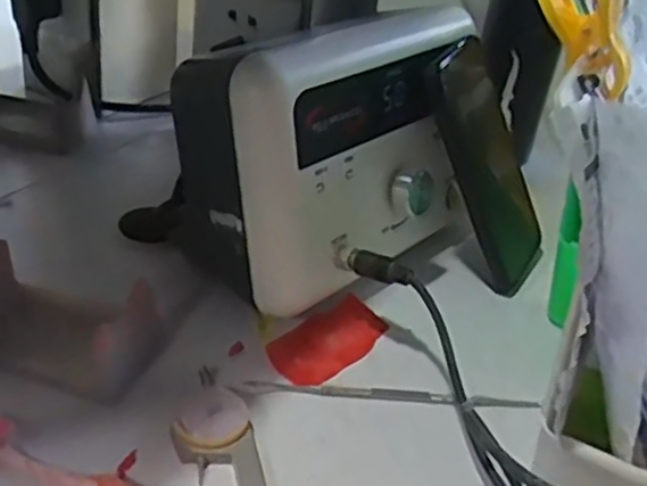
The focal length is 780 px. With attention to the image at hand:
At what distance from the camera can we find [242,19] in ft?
1.766

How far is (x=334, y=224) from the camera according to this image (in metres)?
0.459

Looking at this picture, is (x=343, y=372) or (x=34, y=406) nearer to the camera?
(x=34, y=406)

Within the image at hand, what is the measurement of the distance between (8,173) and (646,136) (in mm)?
471

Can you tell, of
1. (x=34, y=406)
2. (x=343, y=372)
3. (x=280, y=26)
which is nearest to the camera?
(x=34, y=406)

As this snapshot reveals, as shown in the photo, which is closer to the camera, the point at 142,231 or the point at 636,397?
the point at 636,397

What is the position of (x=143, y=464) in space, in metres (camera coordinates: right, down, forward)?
(-0.085, 0.105, 0.364)

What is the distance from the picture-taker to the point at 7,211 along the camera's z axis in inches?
21.03

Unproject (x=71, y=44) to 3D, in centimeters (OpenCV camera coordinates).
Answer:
(-22.4, -17.5, 67.8)

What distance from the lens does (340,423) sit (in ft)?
1.332

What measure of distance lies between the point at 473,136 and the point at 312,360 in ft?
0.845

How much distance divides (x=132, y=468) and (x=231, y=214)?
149 millimetres

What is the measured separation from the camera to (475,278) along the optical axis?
1.759 ft

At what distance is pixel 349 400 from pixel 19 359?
0.175 meters

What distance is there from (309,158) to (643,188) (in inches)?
7.24

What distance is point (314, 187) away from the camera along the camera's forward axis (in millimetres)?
434

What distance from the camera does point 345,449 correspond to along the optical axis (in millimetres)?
393

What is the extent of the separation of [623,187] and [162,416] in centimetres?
24.0

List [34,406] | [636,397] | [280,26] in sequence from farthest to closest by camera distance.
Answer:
[280,26], [34,406], [636,397]

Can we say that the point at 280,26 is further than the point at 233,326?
Yes

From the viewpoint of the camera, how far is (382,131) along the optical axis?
0.472m

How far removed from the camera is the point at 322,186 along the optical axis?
439 mm

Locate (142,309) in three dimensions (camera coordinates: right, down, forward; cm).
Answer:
(-9.8, 3.6, 41.7)
